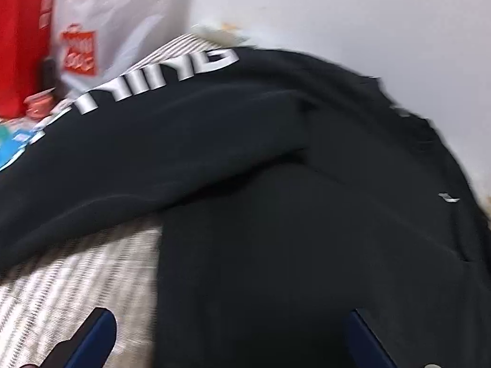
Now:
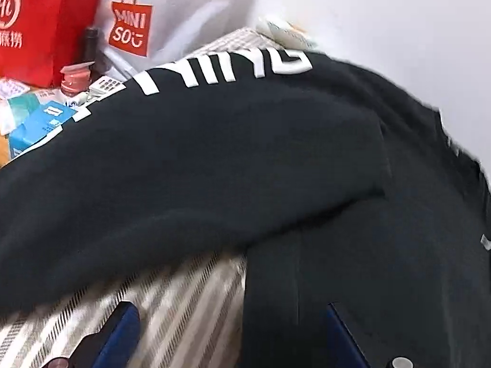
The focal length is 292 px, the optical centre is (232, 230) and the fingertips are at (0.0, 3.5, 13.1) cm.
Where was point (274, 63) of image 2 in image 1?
[198, 65]
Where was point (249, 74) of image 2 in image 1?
[175, 79]
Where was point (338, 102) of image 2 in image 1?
[264, 88]
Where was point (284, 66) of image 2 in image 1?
[208, 66]
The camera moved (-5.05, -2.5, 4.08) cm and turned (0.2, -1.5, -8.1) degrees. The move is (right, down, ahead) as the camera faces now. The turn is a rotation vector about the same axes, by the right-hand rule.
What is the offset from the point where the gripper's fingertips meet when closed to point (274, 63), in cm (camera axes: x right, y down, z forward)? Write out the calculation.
In image 1: (198, 65)
Lens distortion: too large to triangulate
Depth by eye ≈ 27.8 cm
Right of the camera ≈ 4.5 cm
Down from the camera ≈ -18.2 cm
Offset = (right, down, depth) - fingertips = (4.5, -18.2, 27.8) - (0.0, 3.5, 13.1) = (4.5, -21.7, 14.7) cm
Between the fingers? no
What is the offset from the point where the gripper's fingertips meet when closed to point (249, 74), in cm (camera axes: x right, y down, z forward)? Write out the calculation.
In image 1: (175, 79)
Lens distortion: too large to triangulate
Depth by eye ≈ 26.1 cm
Right of the camera ≈ 1.7 cm
Down from the camera ≈ -15.6 cm
Offset = (right, down, depth) - fingertips = (1.7, -15.6, 26.1) - (0.0, 3.5, 13.1) = (1.7, -19.1, 13.0) cm
Between the fingers? no
